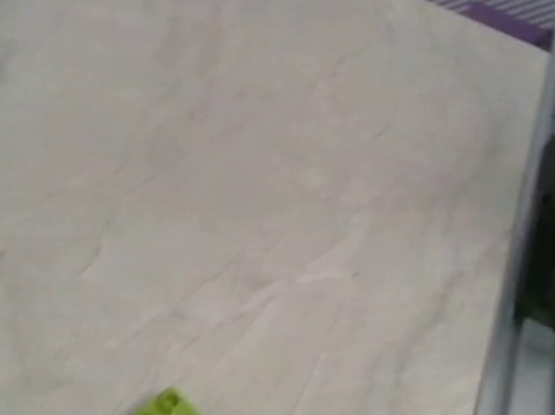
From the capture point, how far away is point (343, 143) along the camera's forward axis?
525mm

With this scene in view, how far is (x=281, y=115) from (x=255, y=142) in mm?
41

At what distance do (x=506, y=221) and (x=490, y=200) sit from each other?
0.021m

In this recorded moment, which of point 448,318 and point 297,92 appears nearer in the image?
point 448,318

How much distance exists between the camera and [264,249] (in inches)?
17.21

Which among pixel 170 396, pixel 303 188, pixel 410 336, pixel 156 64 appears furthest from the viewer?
pixel 156 64

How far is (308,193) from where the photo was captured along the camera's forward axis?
48.0 centimetres

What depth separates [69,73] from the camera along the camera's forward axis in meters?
0.505

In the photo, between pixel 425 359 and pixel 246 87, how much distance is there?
252 millimetres

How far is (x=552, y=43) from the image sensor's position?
0.718m

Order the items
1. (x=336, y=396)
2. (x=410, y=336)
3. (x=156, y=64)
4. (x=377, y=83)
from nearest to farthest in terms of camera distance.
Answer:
1. (x=336, y=396)
2. (x=410, y=336)
3. (x=156, y=64)
4. (x=377, y=83)

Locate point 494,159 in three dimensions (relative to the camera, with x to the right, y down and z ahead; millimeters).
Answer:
(172, -38, 557)

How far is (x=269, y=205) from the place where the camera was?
0.464 meters

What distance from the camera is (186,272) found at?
0.411m

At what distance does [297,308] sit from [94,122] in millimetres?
194

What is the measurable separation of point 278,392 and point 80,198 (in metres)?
0.172

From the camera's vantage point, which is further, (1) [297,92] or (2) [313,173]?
(1) [297,92]

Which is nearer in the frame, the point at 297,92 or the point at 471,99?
the point at 297,92

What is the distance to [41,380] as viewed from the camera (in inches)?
13.60

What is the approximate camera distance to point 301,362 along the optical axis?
0.389 m

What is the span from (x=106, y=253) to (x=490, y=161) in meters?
0.313

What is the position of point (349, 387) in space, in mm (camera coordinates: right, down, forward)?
(40, 100, 386)

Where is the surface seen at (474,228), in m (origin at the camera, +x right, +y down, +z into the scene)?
(0.140, 0.015, 0.497)
